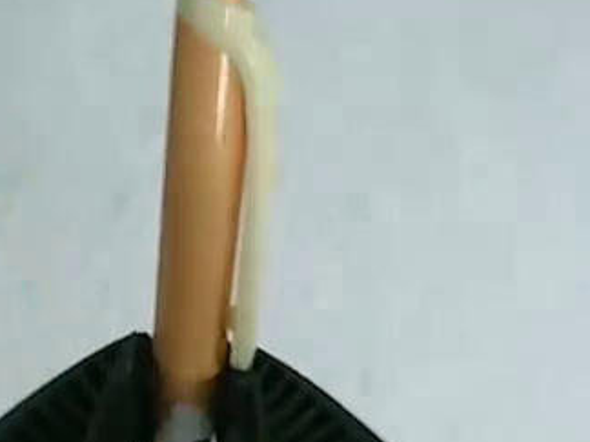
What's the camera's distance to the orange pen @ (x=201, y=162)? Answer: 4.8 inches
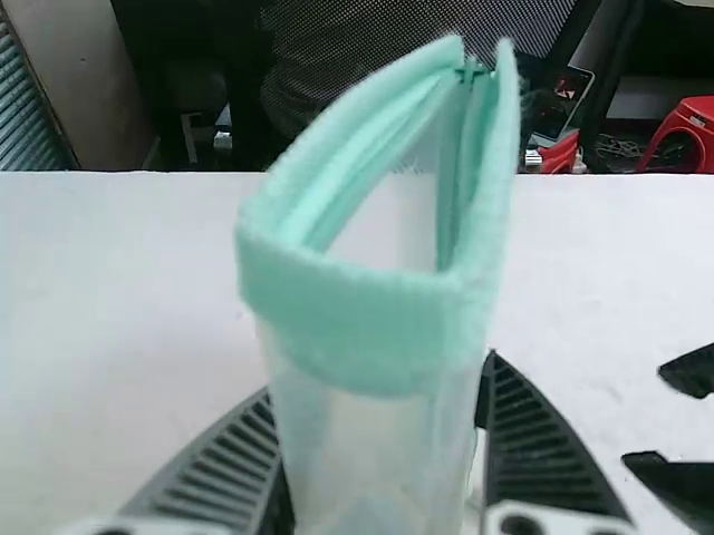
What's the camera's distance to the spot at (x=619, y=67)? Answer: 92.7 inches
